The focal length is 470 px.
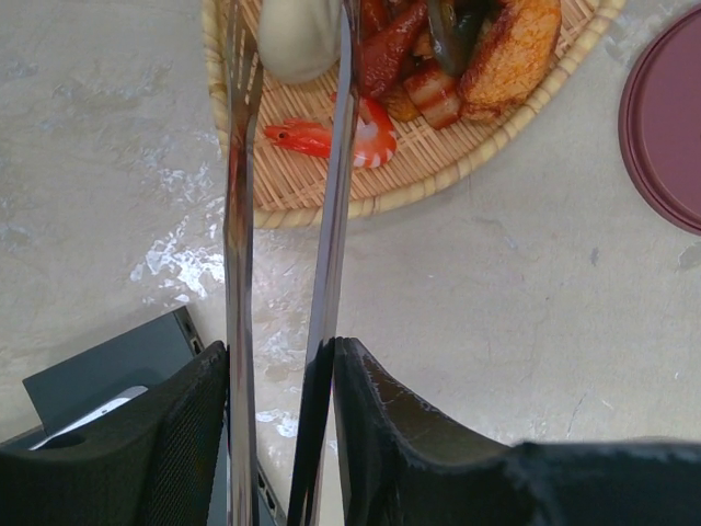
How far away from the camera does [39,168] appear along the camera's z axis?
0.28 m

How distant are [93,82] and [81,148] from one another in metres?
0.04

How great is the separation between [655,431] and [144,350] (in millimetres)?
321

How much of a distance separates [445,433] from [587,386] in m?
0.27

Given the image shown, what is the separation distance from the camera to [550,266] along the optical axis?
303 mm

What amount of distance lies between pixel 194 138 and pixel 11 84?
12.0 centimetres

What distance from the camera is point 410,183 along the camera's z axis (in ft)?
0.90

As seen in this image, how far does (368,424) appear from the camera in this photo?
0.276 ft

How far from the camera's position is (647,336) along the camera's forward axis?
310 millimetres

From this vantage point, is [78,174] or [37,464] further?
[78,174]

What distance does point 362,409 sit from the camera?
0.09m

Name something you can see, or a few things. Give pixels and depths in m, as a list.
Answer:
- red shrimp (307, 136): 0.261 m
- flat white round slice (297, 38): 0.231 m
- orange woven tray (455, 164): 0.273 m

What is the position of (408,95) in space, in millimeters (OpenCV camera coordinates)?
(32, -94, 269)

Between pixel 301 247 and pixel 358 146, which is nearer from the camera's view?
pixel 358 146

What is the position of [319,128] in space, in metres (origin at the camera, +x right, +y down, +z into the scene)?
(-0.018, -0.075, 0.262)

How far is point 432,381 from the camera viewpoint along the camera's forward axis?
30.2 cm

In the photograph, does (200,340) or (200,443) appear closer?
(200,443)

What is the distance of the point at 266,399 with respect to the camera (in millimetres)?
295
